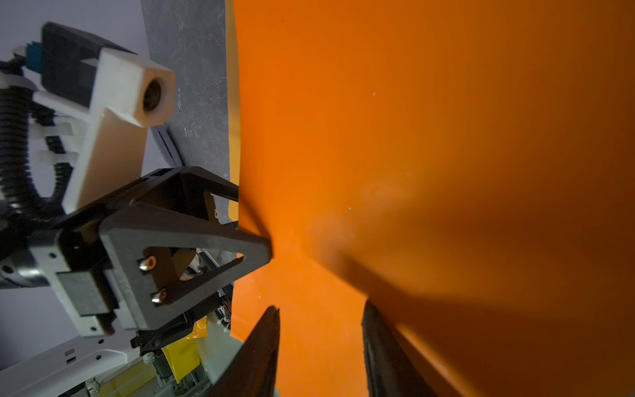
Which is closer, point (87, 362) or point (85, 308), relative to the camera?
point (85, 308)

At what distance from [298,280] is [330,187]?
0.059 m

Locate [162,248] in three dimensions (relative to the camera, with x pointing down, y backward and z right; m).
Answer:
(0.031, -0.126, -0.090)

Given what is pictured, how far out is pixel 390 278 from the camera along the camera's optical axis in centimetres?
8.3

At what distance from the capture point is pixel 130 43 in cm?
46.9

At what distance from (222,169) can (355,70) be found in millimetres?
322

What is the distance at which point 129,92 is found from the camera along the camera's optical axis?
0.362 feet

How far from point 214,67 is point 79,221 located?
244 millimetres

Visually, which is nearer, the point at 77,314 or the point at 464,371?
the point at 464,371

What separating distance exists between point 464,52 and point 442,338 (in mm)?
79

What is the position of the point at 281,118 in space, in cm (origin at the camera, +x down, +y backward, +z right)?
(-3.0, -9.7, -1.7)

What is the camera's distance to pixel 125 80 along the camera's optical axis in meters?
0.109

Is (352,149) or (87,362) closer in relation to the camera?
(352,149)

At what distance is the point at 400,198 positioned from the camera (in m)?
0.072

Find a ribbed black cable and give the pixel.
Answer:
(12, 144)

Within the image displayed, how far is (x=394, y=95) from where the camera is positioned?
0.205 ft

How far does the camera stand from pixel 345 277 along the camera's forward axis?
9.9 cm

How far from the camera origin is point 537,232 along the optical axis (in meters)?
0.052
